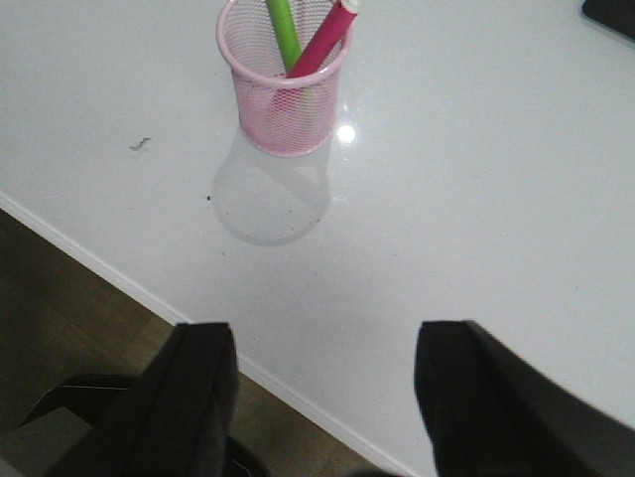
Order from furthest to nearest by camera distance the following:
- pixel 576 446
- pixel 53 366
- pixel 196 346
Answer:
pixel 53 366, pixel 196 346, pixel 576 446

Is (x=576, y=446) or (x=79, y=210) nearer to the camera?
(x=576, y=446)

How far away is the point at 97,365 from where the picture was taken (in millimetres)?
1075

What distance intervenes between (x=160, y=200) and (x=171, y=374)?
31.3cm

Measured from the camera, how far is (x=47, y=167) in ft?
1.287

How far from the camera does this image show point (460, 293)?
0.365m

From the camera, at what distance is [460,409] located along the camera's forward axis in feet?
0.281

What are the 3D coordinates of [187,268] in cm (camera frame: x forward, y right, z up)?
(36.6, -9.5, -3.1)

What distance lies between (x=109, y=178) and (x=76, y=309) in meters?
0.849

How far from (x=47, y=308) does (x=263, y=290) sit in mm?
956

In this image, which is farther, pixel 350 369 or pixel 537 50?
pixel 537 50

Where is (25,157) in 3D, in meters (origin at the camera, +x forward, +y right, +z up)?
(0.395, -0.232, 0.056)

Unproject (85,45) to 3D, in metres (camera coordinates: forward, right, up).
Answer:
(0.437, -0.203, 0.161)

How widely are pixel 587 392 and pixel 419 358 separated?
0.298m

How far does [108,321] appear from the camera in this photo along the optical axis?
3.641ft

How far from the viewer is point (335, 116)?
40.7 cm

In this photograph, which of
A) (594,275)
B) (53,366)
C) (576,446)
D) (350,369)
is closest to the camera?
(576,446)

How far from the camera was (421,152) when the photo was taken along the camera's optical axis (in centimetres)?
40.8

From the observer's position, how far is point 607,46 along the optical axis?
1.491 feet

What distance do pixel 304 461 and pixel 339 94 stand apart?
0.844 meters

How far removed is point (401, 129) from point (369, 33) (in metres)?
0.105

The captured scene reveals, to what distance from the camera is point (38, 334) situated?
1096 mm
